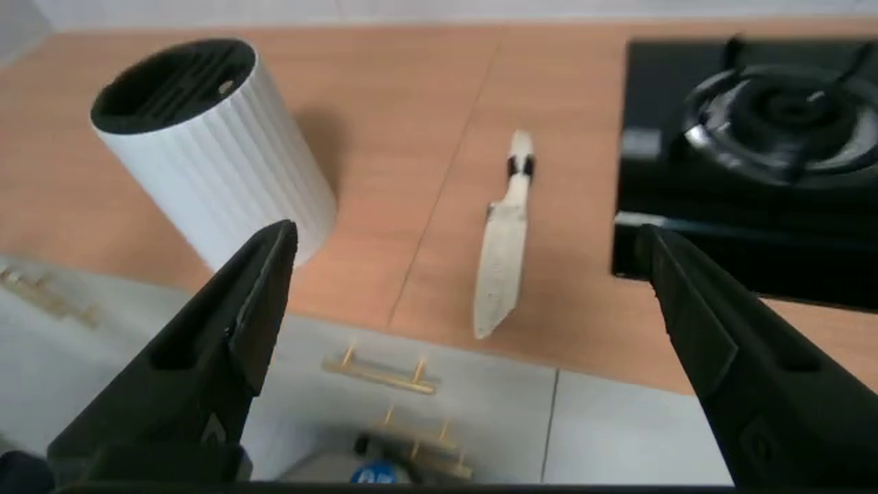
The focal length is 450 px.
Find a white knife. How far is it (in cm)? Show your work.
Position in the image: (498, 280)
Opposite edges: (485, 232), (524, 238)
Size in the image = √((524 - 485)² + (238 - 232)²) = 39 px
Real size ≈ 3.9 cm
Distance = focal length × real size / size in the image = 450 × 3.9 / 39 = 45.0 cm
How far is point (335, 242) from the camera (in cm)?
48.4
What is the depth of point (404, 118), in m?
0.589
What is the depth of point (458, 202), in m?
0.485
